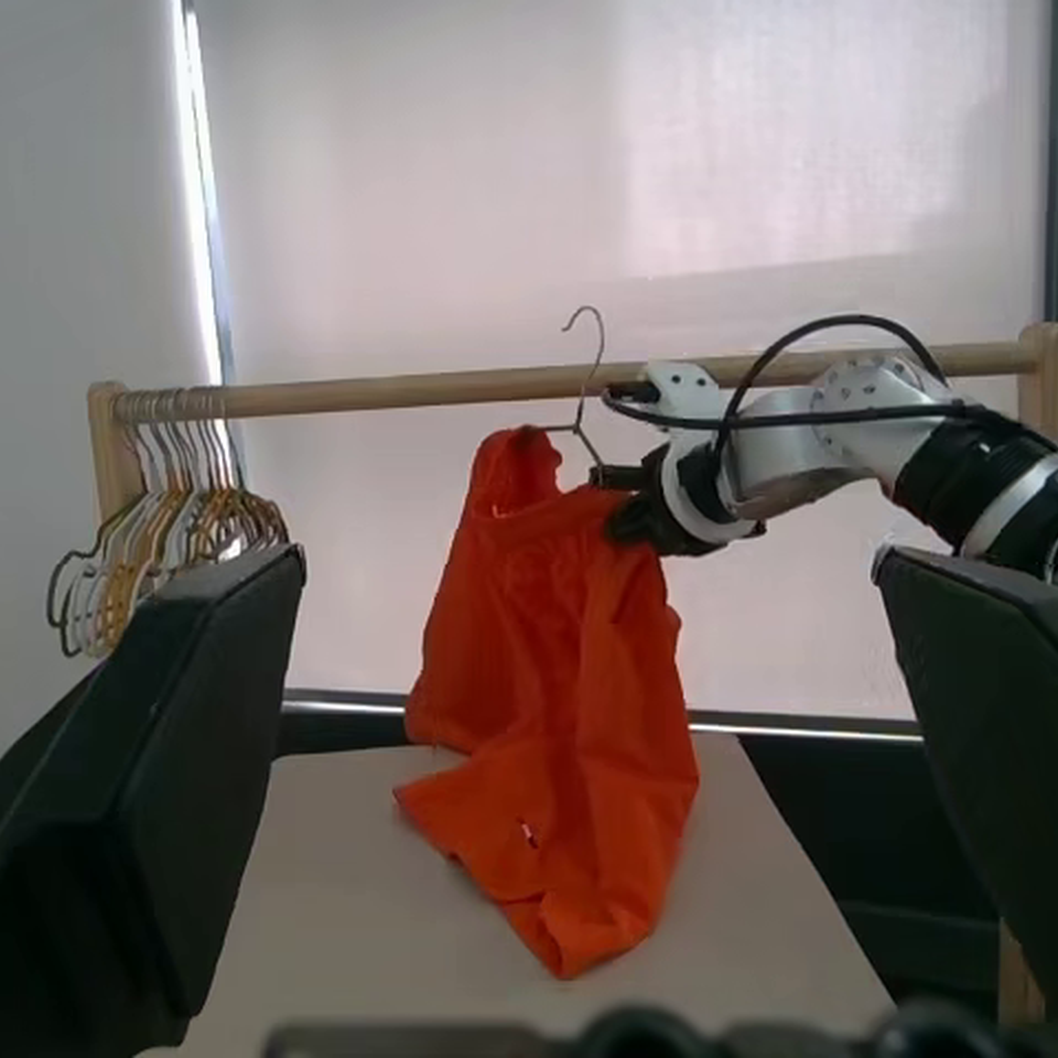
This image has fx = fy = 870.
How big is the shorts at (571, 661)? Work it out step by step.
Physical span ≈ 28.0 cm
Edges: (510, 923), (612, 491)
Span in pixels = √((612 − 510)² + (923 − 491)²) = 444 px
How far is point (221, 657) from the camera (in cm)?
7.7
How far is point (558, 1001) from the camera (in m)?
0.432
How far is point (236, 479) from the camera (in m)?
0.823
